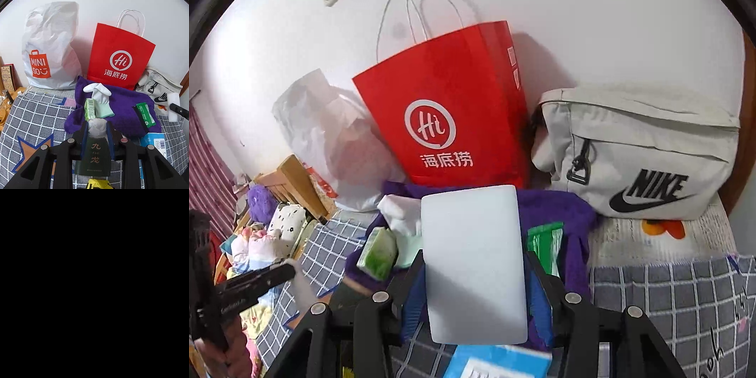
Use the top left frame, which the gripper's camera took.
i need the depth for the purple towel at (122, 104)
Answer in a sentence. The z-distance from the camera to the purple towel at (122, 104) is 14.3 inches.
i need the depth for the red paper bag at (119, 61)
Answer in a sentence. The z-distance from the camera to the red paper bag at (119, 61) is 12.2 inches.
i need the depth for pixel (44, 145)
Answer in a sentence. The z-distance from the camera to pixel (44, 145) is 2.5 inches.
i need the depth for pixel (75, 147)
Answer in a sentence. The z-distance from the camera to pixel (75, 147) is 2.8 inches.
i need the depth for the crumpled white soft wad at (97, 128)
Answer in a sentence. The z-distance from the camera to the crumpled white soft wad at (97, 128) is 4.3 inches.
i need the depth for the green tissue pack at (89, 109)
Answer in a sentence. The z-distance from the camera to the green tissue pack at (89, 109) is 9.7 inches.
